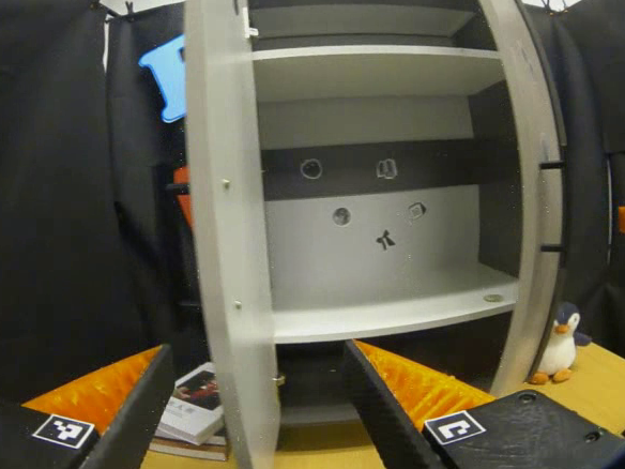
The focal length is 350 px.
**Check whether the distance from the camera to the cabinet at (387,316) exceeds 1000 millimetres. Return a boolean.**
false

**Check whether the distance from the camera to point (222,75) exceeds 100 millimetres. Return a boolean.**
true

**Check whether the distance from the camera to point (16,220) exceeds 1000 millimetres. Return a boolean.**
false

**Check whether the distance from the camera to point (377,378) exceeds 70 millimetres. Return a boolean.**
true

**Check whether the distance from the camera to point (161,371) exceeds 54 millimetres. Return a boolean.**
true

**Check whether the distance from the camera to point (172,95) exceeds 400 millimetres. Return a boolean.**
true

